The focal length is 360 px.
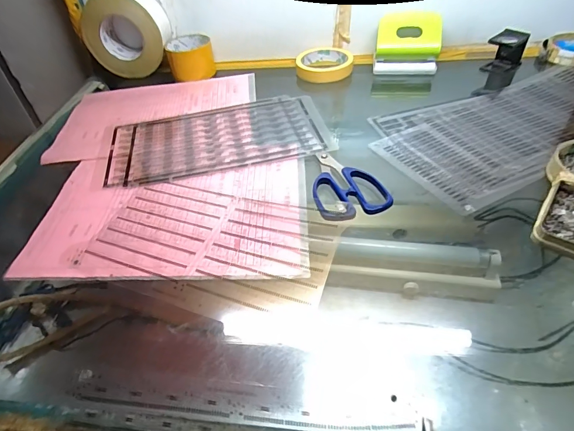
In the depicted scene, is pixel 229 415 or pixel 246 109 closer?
pixel 229 415

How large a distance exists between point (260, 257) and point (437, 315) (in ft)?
0.921

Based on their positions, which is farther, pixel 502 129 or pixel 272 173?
pixel 502 129

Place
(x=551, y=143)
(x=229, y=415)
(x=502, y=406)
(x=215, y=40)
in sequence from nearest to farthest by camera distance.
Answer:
(x=229, y=415) < (x=502, y=406) < (x=551, y=143) < (x=215, y=40)

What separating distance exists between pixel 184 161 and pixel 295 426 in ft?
1.114

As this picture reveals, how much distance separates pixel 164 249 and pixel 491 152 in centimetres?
39.7

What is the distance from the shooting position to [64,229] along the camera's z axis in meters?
0.384

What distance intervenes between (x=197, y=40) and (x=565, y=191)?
61.5cm

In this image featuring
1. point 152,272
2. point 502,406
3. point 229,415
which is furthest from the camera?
point 502,406

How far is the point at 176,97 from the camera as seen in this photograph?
59.0 cm

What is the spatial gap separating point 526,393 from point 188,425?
0.376 m

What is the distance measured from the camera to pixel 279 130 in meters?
0.508

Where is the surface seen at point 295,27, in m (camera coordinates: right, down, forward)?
(0.013, -0.341, 0.660)

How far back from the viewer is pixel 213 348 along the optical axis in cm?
28.8

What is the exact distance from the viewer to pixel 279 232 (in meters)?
0.370

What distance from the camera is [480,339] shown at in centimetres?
46.5

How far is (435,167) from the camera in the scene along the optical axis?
0.436m

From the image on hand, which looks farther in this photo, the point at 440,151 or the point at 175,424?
the point at 440,151

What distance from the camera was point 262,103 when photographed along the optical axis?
56.8 cm

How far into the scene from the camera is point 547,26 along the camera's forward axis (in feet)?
2.154

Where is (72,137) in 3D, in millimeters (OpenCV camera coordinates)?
(-327, -119, 527)

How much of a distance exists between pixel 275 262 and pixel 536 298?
38.2cm

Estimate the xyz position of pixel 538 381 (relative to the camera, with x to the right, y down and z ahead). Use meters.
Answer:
(0.281, 0.186, 0.430)
